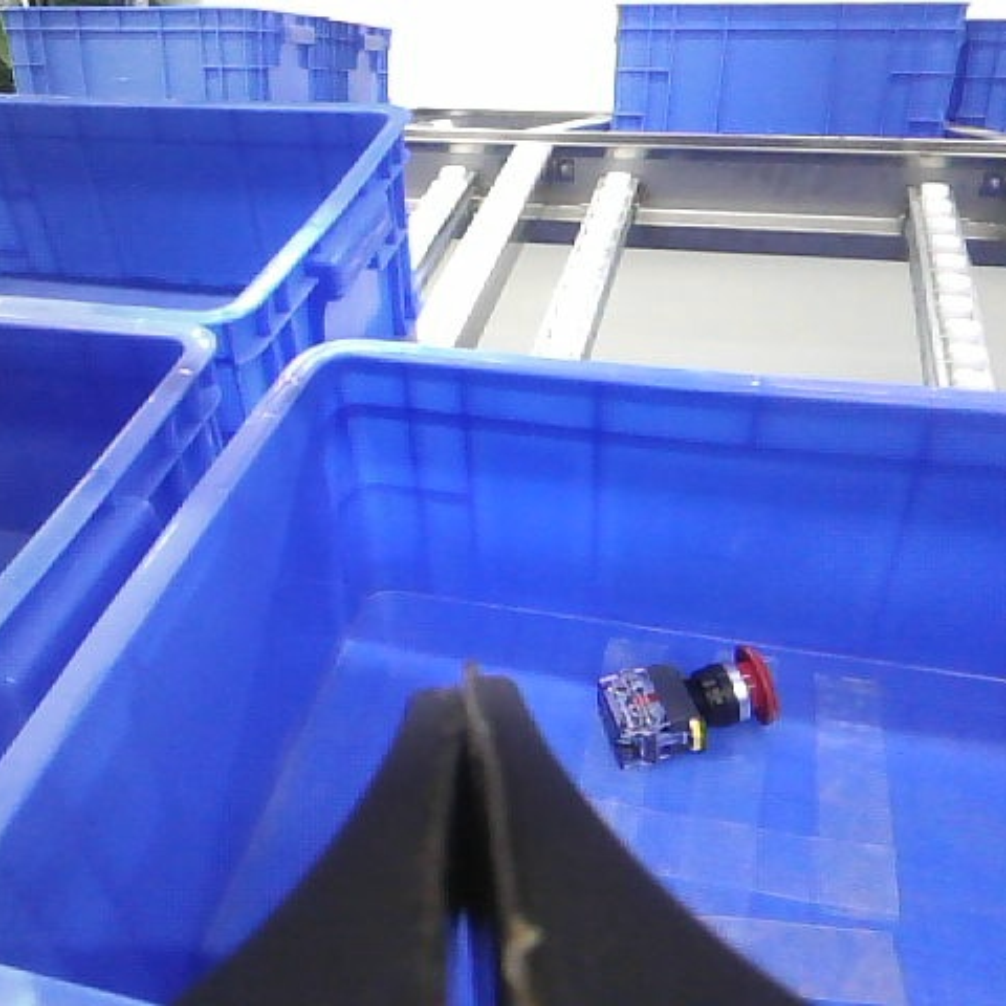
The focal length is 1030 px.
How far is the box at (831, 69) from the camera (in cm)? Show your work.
Physical span ≈ 41.1 cm
Edge pixels: (617, 69), (956, 69)
Span in the image = 956 - 617 = 339 px
Distance from the camera = focal length * physical span / span in the image = 1030 * 41.1 / 339 = 124.9 cm
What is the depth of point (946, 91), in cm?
128.5
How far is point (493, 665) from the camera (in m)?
0.54
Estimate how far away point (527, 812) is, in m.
0.09
